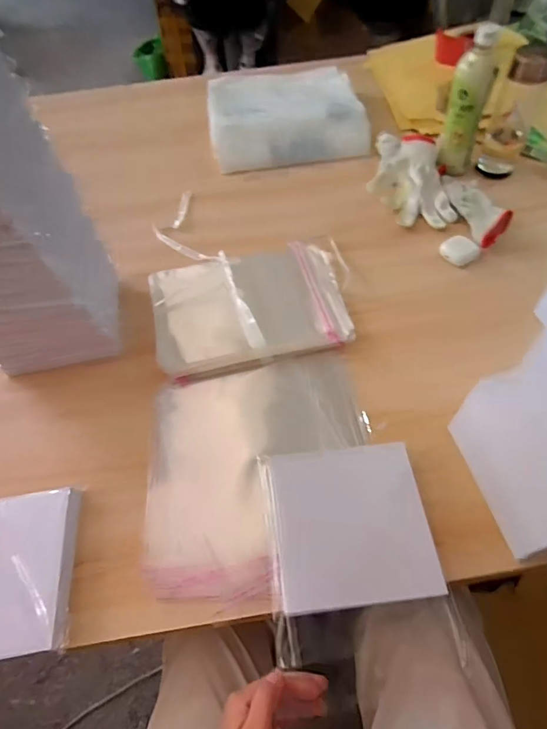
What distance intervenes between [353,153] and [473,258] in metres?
0.342

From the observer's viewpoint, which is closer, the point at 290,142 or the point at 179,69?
the point at 290,142

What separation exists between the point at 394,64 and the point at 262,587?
1.149 metres

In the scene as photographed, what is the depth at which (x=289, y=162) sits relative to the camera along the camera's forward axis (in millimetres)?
833

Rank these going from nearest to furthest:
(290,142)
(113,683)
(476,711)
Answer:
(476,711)
(290,142)
(113,683)

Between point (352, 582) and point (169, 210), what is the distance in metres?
0.654

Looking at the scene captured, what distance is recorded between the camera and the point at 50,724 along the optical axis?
1.000m

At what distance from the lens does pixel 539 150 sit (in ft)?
2.606

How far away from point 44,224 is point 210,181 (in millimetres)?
435

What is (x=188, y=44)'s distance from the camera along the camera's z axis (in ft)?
7.109

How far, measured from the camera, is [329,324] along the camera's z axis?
1.891 feet

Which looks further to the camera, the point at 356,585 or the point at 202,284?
the point at 202,284

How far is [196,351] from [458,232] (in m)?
0.465

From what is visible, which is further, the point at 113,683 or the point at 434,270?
the point at 113,683

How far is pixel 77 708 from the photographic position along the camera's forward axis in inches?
39.74

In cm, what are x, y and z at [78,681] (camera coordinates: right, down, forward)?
(-47.4, 77.0, 104.1)

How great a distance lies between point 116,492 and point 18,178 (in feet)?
1.116

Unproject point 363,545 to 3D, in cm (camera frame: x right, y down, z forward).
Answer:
(8.7, 17.6, 41.4)

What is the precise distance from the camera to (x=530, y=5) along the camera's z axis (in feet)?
3.325

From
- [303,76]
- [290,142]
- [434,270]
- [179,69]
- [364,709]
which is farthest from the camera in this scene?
[179,69]

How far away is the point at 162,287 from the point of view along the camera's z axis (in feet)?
2.011

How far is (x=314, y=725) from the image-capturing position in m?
0.965

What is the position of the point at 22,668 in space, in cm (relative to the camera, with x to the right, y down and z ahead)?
(-62.2, 75.5, 106.2)
